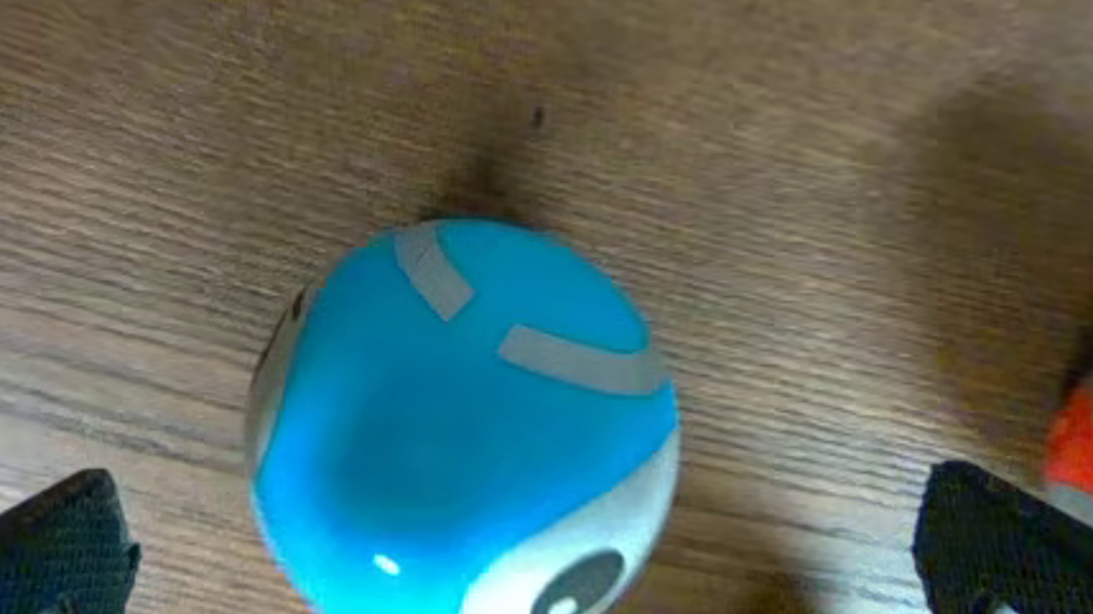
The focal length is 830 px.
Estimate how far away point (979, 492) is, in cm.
8.4
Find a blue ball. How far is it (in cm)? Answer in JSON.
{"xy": [464, 398], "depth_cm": 9.7}
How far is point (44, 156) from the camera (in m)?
0.145
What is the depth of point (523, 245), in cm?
11.4
